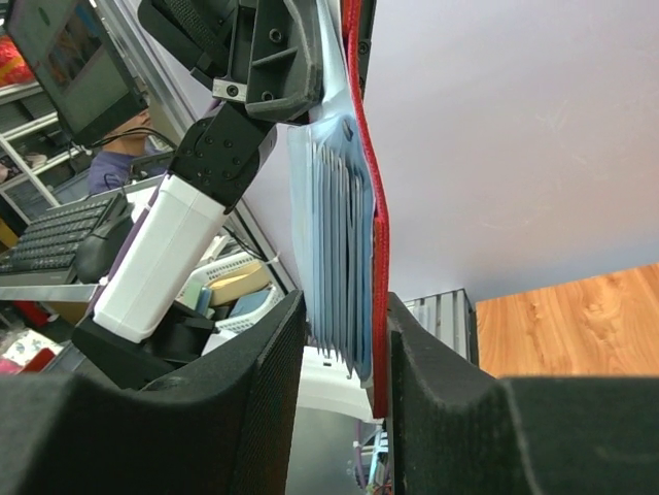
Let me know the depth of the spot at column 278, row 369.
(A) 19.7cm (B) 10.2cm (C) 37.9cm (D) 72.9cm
(B)
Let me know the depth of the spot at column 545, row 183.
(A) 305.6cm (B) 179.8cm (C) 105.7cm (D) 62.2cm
(D)
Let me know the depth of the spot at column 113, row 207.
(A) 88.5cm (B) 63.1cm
(B)
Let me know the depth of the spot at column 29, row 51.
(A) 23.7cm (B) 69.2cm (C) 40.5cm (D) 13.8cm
(B)
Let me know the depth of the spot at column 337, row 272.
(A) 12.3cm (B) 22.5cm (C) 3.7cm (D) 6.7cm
(A)
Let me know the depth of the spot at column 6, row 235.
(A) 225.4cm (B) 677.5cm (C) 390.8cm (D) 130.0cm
(C)
